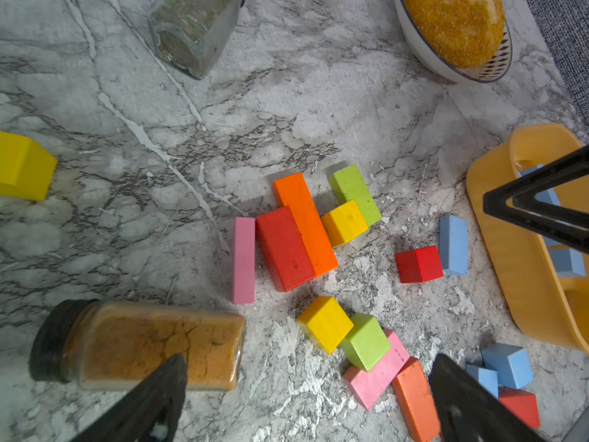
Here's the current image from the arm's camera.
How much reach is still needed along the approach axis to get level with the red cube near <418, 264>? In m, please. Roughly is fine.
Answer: about 0.13m
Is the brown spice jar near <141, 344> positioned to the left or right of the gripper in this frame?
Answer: left
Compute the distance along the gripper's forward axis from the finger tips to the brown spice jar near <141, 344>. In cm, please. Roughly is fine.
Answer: about 3cm
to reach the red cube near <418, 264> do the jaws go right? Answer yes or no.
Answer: yes
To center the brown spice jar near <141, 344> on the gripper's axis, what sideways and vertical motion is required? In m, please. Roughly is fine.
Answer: 0.09m to the left, 0.03m down
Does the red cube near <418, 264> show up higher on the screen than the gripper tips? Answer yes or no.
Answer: yes
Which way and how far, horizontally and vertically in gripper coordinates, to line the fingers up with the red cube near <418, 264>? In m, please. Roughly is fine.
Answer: 0.11m to the right, 0.05m down
